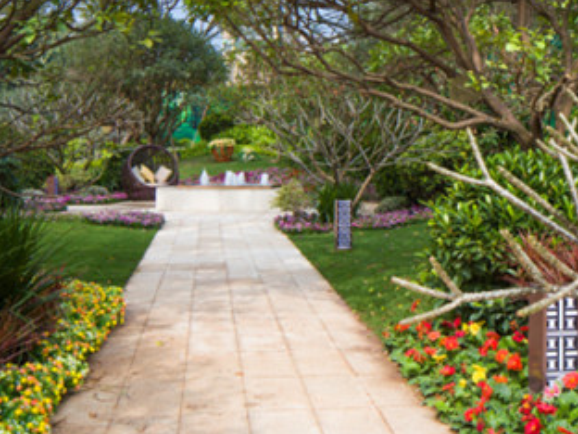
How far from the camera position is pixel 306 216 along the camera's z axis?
16627mm

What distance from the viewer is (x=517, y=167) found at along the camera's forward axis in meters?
6.40

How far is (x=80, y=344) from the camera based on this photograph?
6.07 metres

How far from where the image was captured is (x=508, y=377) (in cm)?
482

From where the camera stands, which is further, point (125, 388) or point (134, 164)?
point (134, 164)

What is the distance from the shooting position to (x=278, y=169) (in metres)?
27.2

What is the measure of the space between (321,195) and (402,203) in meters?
2.83

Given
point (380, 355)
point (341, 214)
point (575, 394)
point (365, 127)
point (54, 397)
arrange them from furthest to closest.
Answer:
point (365, 127), point (341, 214), point (380, 355), point (54, 397), point (575, 394)

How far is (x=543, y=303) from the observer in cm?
255

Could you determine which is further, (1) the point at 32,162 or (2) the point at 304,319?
(1) the point at 32,162

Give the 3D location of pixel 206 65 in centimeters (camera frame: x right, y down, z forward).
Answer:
(-312, -587, 3114)

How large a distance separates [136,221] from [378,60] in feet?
28.3

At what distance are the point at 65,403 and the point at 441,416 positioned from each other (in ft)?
7.76

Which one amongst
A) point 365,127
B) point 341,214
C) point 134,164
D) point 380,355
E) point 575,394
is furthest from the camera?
point 134,164

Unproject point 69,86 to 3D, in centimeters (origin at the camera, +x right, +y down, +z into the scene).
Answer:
(-467, -282, 1767)

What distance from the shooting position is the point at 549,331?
14.1 ft

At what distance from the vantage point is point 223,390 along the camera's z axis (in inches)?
210

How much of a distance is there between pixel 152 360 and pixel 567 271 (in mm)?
4065

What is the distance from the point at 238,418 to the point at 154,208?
1788 centimetres

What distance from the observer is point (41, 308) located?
6.16 m

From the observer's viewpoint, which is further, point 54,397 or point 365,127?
point 365,127

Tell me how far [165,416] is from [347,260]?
654 cm

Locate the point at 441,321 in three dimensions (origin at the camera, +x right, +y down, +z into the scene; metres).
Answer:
(1.24, 0.85, 6.23)
